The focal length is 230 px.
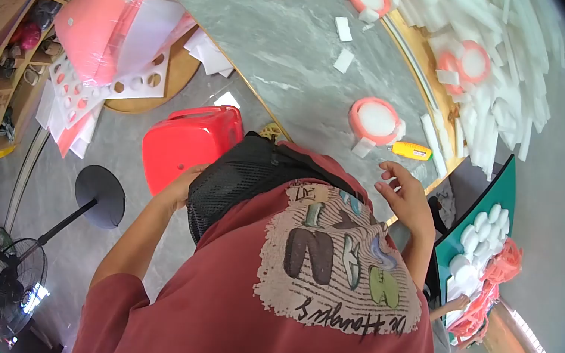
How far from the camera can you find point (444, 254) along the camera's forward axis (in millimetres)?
648

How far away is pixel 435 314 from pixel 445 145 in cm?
76.7

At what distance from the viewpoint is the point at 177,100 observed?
3.514ft

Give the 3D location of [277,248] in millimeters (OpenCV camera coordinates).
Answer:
(-3, 50, 154)

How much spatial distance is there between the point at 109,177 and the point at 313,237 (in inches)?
57.89

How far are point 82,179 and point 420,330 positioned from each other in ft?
5.770

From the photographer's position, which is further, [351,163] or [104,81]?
[104,81]

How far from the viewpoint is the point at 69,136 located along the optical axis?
0.908 meters

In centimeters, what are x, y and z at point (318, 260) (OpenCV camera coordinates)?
(2.7, 6.1, 15.8)

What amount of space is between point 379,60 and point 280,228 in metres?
0.473

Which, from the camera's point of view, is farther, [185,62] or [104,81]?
[185,62]

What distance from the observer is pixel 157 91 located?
1.019m

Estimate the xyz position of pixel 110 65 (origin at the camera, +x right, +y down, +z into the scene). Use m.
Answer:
(-0.683, -0.480, 0.659)

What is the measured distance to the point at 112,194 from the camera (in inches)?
46.47

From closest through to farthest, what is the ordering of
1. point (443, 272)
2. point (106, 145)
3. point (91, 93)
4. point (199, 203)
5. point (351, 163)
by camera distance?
point (199, 203) → point (351, 163) → point (443, 272) → point (91, 93) → point (106, 145)

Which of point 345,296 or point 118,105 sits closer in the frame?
point 345,296

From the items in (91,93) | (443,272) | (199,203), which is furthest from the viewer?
(91,93)

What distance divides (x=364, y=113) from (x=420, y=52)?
0.296m

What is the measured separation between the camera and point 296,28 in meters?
0.409

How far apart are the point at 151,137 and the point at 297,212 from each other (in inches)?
26.02

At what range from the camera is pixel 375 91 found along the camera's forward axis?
46.7 cm

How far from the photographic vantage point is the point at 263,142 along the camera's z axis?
0.323m

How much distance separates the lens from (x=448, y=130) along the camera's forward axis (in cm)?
53.0
